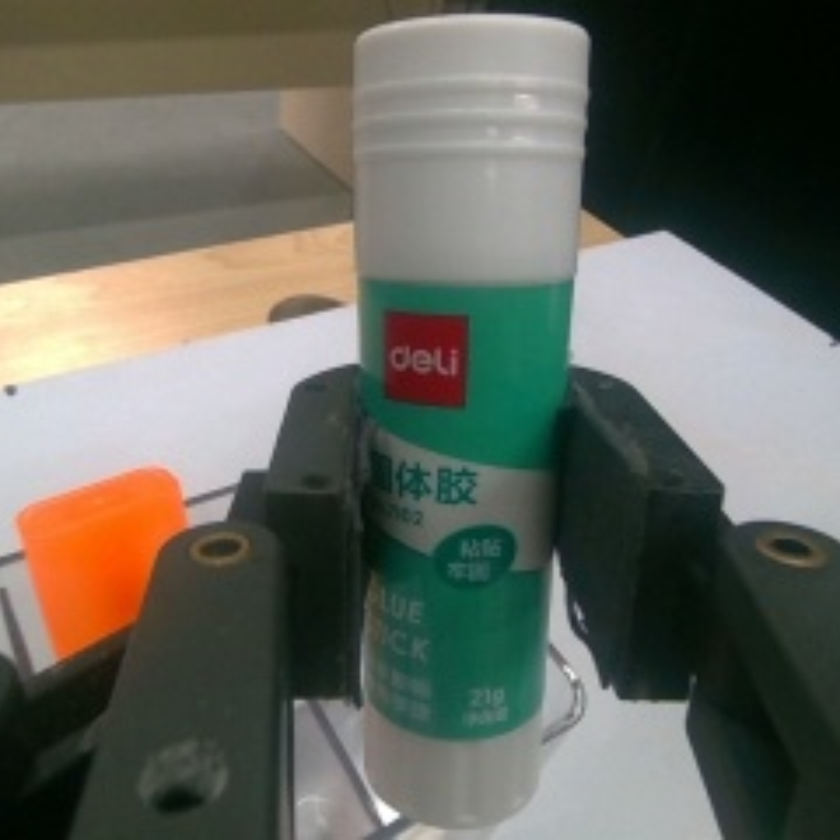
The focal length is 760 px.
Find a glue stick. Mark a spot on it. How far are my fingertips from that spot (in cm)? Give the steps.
Where the fingertips would meet: at (445, 433), depth ≈ 11.2 cm
Glue stick: at (474, 89), depth ≈ 7.6 cm
Ahead = object depth - fingertip depth = 7.6 - 11.2 = -3.6 cm
Right of the fingertips ≈ 0.0 cm
Down from the fingertips ≈ -3.5 cm
Total distance = sqrt(ahead^2 + right^2 + down^2) = sqrt((-3.6)^2 + 0.0^2 + (-3.5)^2) = 5.0 cm
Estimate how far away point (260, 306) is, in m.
0.399
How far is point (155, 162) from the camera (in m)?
1.966
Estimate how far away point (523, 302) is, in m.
0.080
